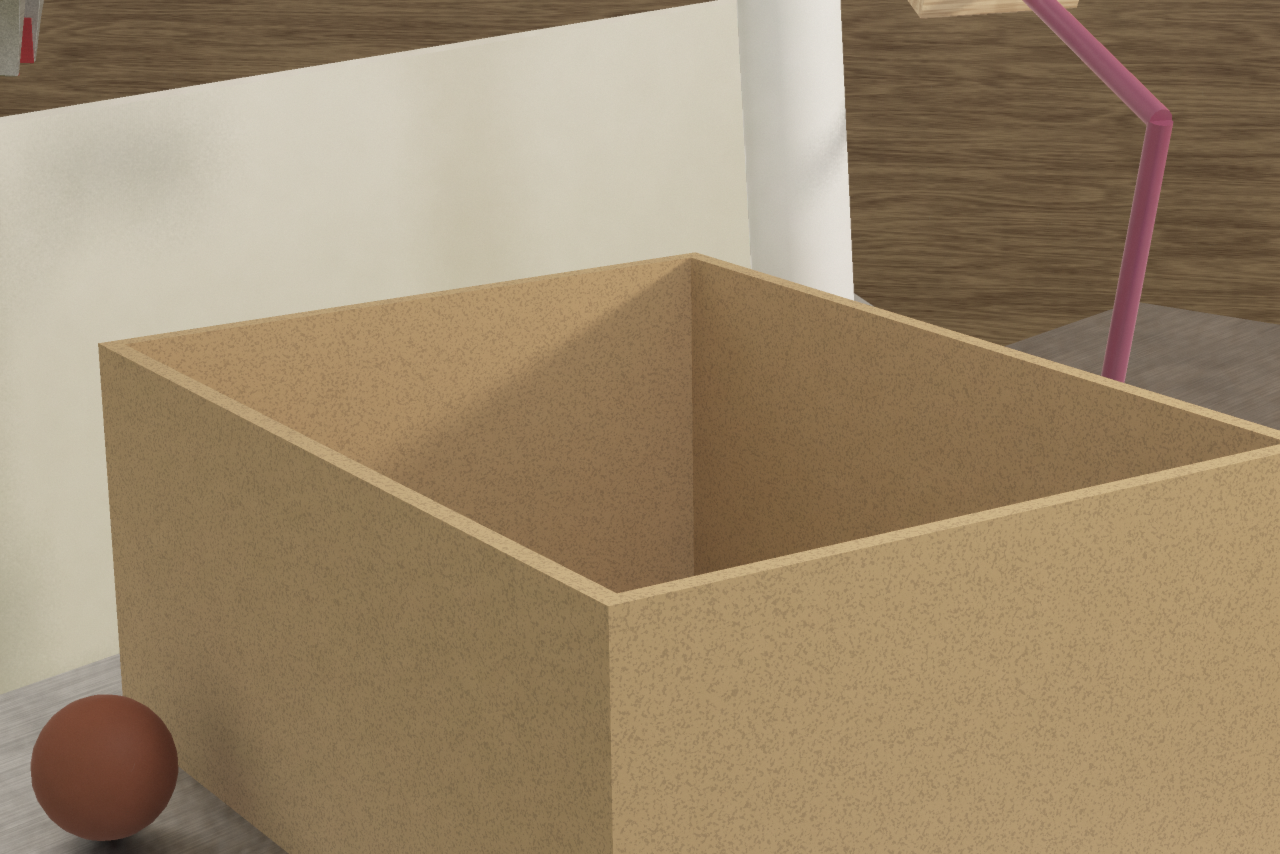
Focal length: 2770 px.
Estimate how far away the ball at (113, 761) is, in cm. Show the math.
Real size ≈ 5.5 cm
Endpoints: (43, 808), (165, 727)
Size in pixels = √((165 − 43)² + (808 − 727)²) = 146 px
Distance = focal length × real size ÷ size in pixels = 2770 × 5.5 ÷ 146 = 104.3 cm
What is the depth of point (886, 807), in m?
0.909
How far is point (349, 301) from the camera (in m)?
1.812
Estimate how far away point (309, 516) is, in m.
1.002
